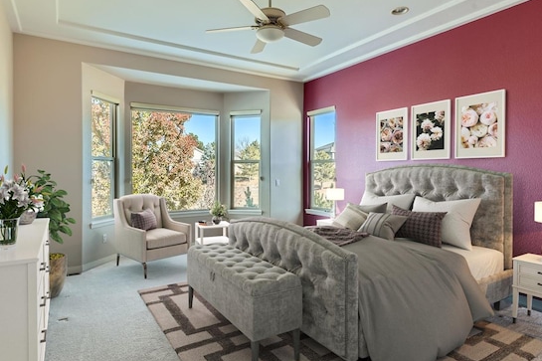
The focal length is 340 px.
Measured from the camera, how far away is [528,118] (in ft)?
11.0

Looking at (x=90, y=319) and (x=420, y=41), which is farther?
(x=420, y=41)

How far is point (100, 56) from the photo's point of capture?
15.1 feet

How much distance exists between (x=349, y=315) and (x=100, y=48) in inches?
179

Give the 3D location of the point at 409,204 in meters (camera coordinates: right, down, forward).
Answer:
(1.61, 0.28, 3.99)

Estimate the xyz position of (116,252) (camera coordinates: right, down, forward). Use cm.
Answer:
(-215, 100, 477)

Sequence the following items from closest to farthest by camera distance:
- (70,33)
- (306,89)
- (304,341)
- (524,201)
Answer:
(304,341) < (524,201) < (70,33) < (306,89)

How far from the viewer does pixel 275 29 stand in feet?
10.1

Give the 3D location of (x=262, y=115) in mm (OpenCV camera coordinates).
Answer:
(-162, -1166, 6163)

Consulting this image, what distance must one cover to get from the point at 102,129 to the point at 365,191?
13.0ft

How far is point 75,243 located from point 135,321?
199 centimetres

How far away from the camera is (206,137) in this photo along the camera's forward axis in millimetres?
6352

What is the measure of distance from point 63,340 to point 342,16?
4.05 m

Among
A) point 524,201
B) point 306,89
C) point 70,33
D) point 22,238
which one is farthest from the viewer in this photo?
point 306,89

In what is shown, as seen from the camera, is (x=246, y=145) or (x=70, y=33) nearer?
(x=70, y=33)

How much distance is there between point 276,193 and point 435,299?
391 cm

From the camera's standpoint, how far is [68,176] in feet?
14.5

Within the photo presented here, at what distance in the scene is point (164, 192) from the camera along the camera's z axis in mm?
5983

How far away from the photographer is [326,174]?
19.7 feet

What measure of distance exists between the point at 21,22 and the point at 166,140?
259cm

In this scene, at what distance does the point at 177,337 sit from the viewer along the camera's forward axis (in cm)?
272

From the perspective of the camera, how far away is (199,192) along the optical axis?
631 centimetres

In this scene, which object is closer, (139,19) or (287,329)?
(287,329)
